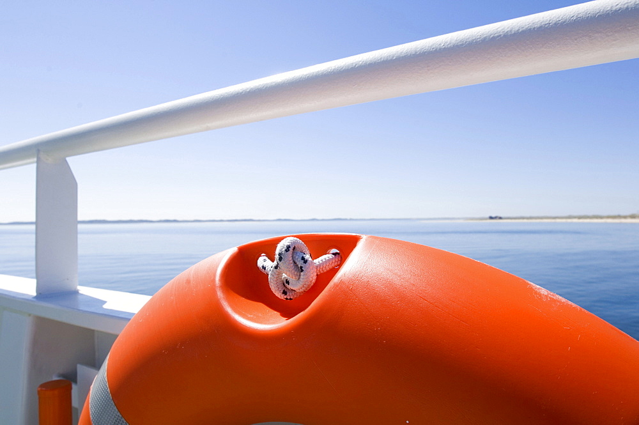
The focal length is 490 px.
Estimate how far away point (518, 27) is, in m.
0.450
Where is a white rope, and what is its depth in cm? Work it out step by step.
Position in the image: (294, 268)
Edges: (263, 272), (341, 256)
Apparent size = √((341 − 263)² + (272 − 256)²) = 80 px
Real size ≈ 7.1 cm
Depth = focal length × real size ÷ apparent size = 490 × 7.1 ÷ 80 = 43.5 cm
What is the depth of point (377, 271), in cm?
38.4
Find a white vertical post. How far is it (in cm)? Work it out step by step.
Position in the image: (56, 227)
Edges: (55, 160), (56, 292)
Apparent size = √((56 − 55)² + (292 − 160)²) = 132 px
Real size ≈ 23.8 cm
Depth = focal length × real size ÷ apparent size = 490 × 23.8 ÷ 132 = 88.3 cm
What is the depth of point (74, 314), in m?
0.755
